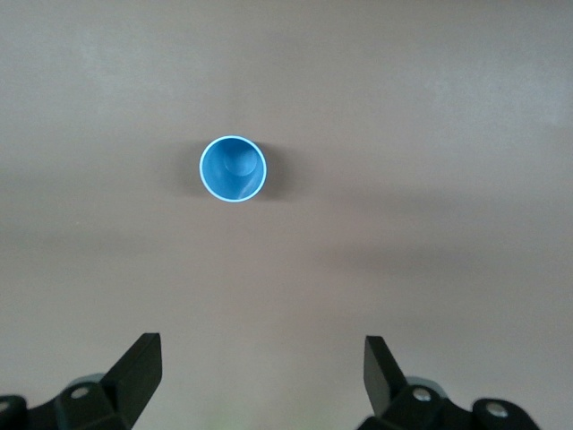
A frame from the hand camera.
### Right or left: which way to slide the gripper toward the light-blue cup at (231, 165)?
Left

### What advance is still needed to bring the fingertips level with the light-blue cup at (231, 165) (millimetres)?
360 millimeters

